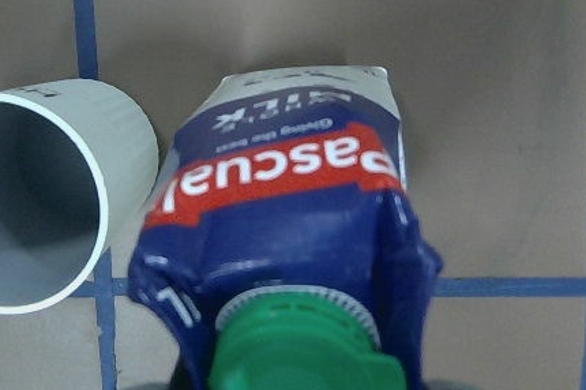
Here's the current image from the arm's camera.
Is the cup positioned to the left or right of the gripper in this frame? left
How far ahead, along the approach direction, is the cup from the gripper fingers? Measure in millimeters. approx. 155 millimeters
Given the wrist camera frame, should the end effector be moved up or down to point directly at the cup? up
